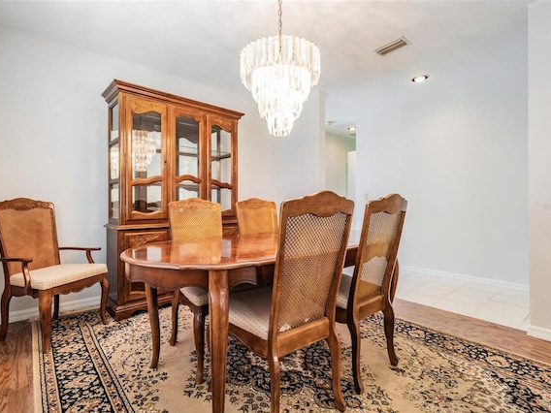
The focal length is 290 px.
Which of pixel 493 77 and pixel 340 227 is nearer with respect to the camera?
pixel 340 227

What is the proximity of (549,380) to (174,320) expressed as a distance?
2234 millimetres

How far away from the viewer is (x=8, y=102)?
2.40 metres

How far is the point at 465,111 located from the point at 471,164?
685mm

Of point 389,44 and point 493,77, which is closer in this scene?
point 389,44

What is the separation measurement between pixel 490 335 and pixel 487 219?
6.28 feet

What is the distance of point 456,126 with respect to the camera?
386 centimetres

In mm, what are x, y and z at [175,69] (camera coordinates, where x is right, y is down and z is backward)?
(-1128, -1537, -3229)

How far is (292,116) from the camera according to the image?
2171 mm

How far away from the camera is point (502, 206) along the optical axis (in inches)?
139

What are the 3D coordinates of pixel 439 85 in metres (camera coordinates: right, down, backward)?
(2.12, -1.56, -3.83)

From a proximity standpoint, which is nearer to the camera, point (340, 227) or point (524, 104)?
point (340, 227)

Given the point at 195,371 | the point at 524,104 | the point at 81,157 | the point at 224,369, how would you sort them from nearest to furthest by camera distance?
the point at 224,369 < the point at 195,371 < the point at 81,157 < the point at 524,104

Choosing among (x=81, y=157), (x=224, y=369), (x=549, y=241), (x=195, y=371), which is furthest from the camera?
(x=81, y=157)

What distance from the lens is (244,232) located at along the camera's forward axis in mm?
2637

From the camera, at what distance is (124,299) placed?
8.14 ft

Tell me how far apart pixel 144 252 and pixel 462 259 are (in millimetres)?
3899

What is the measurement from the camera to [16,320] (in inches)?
93.1

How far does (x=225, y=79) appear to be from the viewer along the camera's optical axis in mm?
3550

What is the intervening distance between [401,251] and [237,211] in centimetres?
298

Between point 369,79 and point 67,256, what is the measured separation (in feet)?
12.4

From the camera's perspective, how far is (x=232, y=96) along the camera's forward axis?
3959mm

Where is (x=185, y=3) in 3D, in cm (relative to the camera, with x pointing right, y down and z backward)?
(-67, -152, -216)
